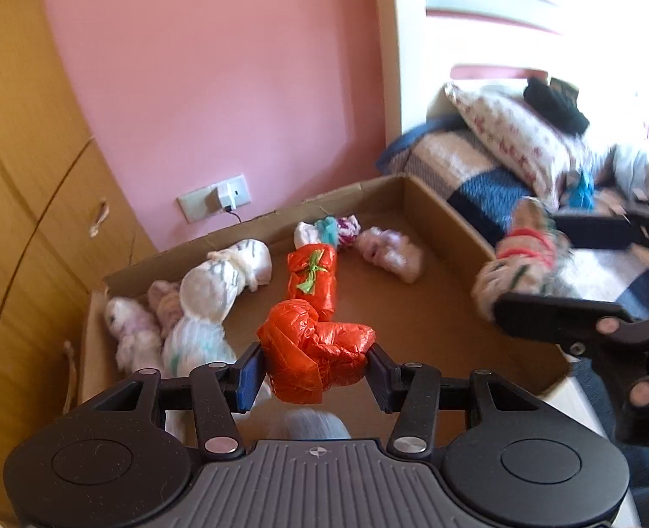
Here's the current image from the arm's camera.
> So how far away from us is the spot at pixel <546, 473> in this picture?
About 0.043 metres.
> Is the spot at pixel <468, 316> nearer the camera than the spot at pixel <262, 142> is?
Yes.
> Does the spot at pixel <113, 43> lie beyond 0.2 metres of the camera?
Yes.
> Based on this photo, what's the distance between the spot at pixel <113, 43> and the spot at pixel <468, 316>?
About 0.687 metres.
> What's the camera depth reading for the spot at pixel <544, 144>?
About 0.499 metres.
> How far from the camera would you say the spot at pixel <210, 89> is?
About 0.540 metres.
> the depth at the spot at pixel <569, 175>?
About 0.485 metres.
